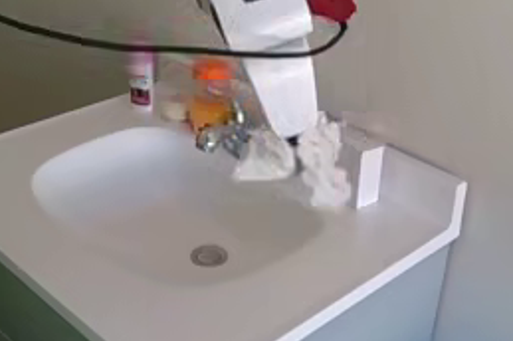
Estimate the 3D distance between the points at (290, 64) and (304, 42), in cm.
1.9
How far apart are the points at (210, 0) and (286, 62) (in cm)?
7.5
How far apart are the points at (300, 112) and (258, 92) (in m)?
0.039
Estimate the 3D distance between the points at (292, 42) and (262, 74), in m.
0.032
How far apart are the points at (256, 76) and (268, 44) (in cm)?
2.5
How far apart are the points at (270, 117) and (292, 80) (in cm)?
3.6
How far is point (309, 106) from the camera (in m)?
0.610
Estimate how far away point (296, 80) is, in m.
0.592
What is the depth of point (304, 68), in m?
0.587
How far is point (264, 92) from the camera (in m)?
0.593
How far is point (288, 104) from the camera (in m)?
0.604
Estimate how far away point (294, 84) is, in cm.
59.3
